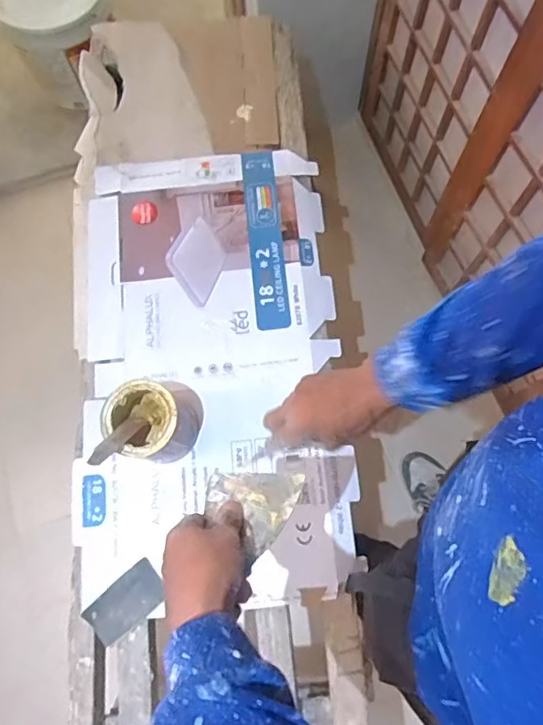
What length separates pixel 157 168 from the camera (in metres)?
1.042

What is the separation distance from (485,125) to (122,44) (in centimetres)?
76.7

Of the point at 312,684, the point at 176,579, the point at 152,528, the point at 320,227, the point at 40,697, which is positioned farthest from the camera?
the point at 40,697

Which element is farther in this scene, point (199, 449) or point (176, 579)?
point (199, 449)

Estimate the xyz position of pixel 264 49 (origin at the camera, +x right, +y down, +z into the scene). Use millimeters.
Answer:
(-14, -646, 1096)

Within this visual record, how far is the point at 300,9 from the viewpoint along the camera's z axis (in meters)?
1.381

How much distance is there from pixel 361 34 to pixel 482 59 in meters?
0.551

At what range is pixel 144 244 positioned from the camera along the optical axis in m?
1.000

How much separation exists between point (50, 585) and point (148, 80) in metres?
1.240

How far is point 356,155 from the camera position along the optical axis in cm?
165.4

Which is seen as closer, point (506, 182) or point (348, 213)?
point (506, 182)

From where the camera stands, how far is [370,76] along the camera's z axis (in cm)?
147.8

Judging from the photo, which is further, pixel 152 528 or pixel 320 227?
pixel 320 227

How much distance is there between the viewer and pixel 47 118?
1.805 meters

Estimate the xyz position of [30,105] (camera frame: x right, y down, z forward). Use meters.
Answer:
(-0.804, -0.859, 1.802)

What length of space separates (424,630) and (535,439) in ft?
0.773

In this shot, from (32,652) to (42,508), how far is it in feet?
1.132

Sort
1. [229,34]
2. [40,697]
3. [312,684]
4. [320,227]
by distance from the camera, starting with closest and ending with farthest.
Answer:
[320,227], [229,34], [312,684], [40,697]

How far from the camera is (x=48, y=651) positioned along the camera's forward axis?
1.410 m

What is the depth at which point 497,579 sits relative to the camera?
0.275 meters

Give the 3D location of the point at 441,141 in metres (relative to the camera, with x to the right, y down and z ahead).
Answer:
(0.399, -0.518, 1.240)

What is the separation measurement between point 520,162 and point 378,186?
0.704 metres

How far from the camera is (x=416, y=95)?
1291 millimetres
